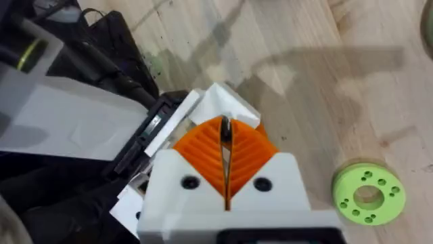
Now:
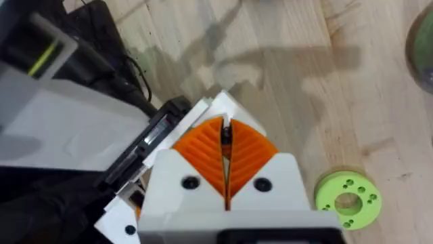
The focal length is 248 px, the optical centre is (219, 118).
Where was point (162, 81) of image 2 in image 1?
[175, 82]
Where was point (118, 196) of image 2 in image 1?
[128, 185]
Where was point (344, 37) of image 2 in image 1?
[352, 23]
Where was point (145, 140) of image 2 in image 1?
[145, 131]
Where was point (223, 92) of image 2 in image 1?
[217, 83]
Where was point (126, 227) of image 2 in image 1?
[137, 213]
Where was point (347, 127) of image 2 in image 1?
[362, 116]
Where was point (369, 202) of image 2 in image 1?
[391, 195]
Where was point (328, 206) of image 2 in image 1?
[346, 200]
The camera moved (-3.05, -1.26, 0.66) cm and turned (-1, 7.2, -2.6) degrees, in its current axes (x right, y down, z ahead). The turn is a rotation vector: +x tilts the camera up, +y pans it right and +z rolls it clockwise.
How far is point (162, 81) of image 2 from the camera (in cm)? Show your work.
Same point in image 1: (175, 82)
Lens distortion: small
Without the rotation = (175, 82) rotated by (1, -7.2, 2.6) degrees = (144, 74)
Disparity in x = 144 - 162 = -18 px
Pixels from centre = 144 - 219 = -75 px
Depth = (focal length × move right - pixels from centre × move ahead) / disparity = (248 × (-3.05) - (-75) × 0.66) / (-18) = (-756.4 - (-49.5)) / (-18) = -706.9 / (-18) = 39.3 cm
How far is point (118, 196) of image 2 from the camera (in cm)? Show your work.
Same point in image 1: (128, 185)
Lens distortion: small
Without the rotation = (128, 185) rotated by (1, -7.2, 2.6) degrees = (88, 179)
Disparity in x = 88 - 118 = -30 px
Pixels from centre = 88 - 219 = -131 px
Depth = (focal length × move right - pixels from centre × move ahead) / disparity = (248 × (-3.05) - (-131) × 0.66) / (-30) = (-756.4 - (-86.46)) / (-30) = -669.94 / (-30) = 22.3 cm
